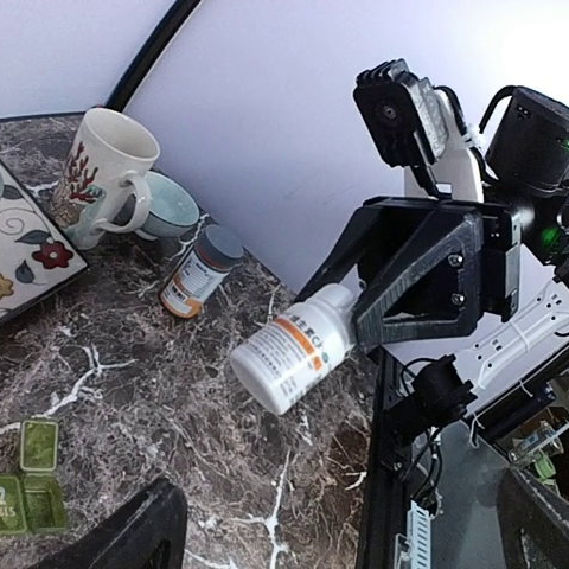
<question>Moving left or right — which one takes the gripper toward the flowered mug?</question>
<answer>left</answer>
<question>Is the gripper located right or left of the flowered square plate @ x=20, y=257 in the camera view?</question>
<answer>right</answer>
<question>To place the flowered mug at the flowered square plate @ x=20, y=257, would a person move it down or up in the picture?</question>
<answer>down</answer>
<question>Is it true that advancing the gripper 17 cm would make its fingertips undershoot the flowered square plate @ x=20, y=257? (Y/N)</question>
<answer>Y</answer>
